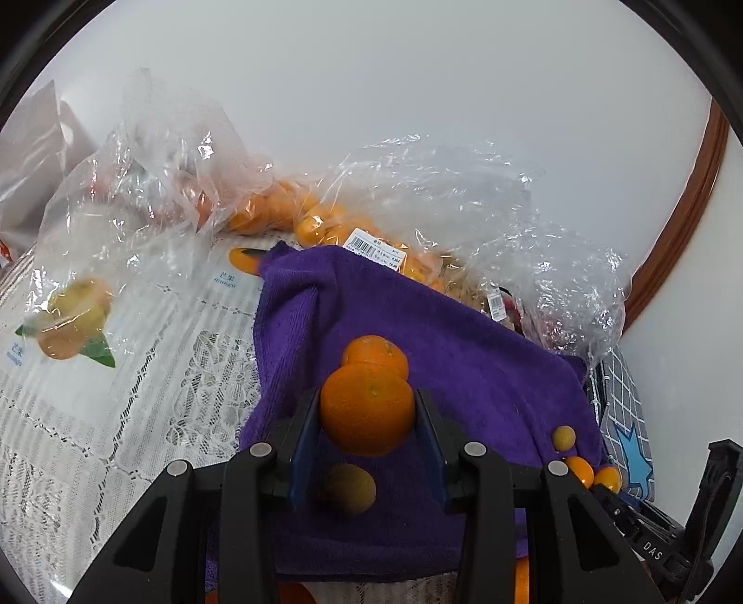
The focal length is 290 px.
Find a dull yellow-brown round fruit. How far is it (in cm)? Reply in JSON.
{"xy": [349, 489], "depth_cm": 10.9}
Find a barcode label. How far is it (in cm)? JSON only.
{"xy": [376, 249], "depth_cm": 27.2}
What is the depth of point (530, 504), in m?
0.061
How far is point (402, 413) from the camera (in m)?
0.102
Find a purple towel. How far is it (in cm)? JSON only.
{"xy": [418, 353], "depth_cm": 23.0}
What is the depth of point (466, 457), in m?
0.071
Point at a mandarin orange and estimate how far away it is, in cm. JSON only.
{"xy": [367, 409], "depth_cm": 9.9}
